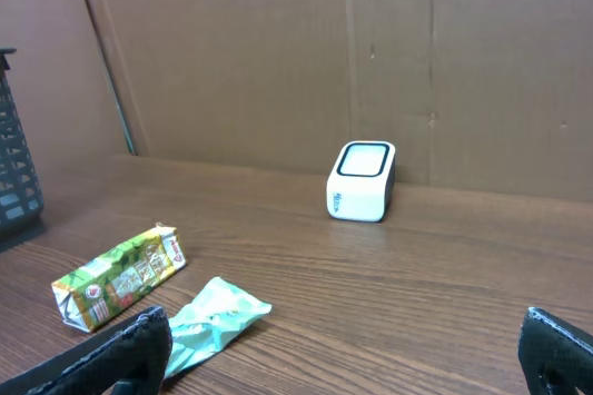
If the photo were cut along a vertical line running between the teal packet at (x=208, y=323) and the small green packet at (x=97, y=290), which piece would hold the small green packet at (x=97, y=290), the left or right one?
1) left
2) right
1
Which way in the image should the small green packet at (x=97, y=290) be dragged so it ends up nearer the teal packet at (x=208, y=323), right or left?
1) right
2) left
1
